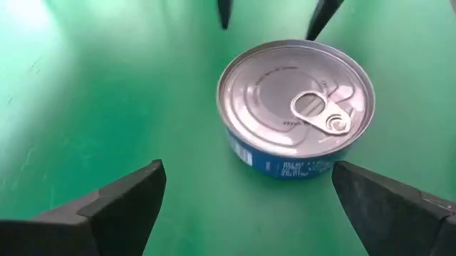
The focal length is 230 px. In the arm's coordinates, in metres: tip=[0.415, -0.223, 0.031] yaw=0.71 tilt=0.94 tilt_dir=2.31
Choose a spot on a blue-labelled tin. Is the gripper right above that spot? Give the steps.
Blue-labelled tin: pixel (296, 98)
Where the gripper would land: (249, 191)
Error right in the image ≈ 0.026 m
Error up in the image ≈ 0.038 m
Image right, in the arm's axes = (cos(yaw), sin(yaw)) = (cos(0.71), sin(0.71)) = (0.758, 0.652)
Image up, in the arm's axes = (-sin(yaw), cos(yaw)) = (-0.652, 0.758)
Move = error right * image right + error up * image up = 0.026 * (0.758, 0.652) + 0.038 * (-0.652, 0.758) = (-0.005, 0.046) m
New position = tip + move = (0.415, -0.223) + (-0.005, 0.046) = (0.410, -0.177) m
Distance to move = sqrt((-0.005)^2 + 0.046^2) = 0.046 m
Lined up (within 0.02 m)? 0.046 >= 0.02, so no
